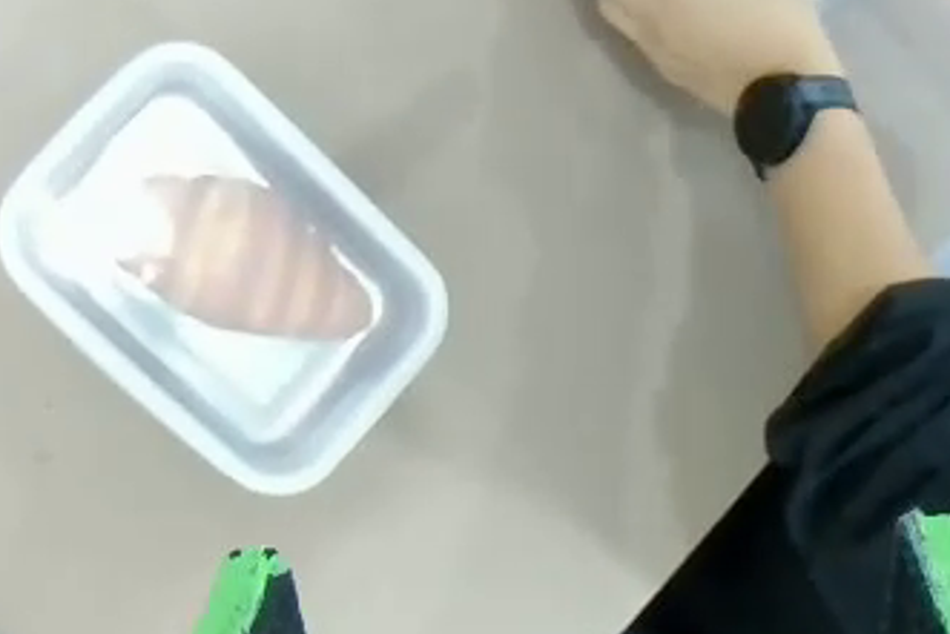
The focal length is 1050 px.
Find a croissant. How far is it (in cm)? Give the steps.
Pixel: (242, 265)
Opposite edges: (235, 327), (275, 192)
Size in the image = √((275 − 235)² + (327 − 192)²) = 141 px
Physical size ≈ 6.5 cm
Distance = focal length × physical size / size in the image = 1050 × 6.5 / 141 = 48.4 cm
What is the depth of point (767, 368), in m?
0.63
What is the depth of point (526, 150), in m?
0.56
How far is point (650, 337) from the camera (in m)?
0.59
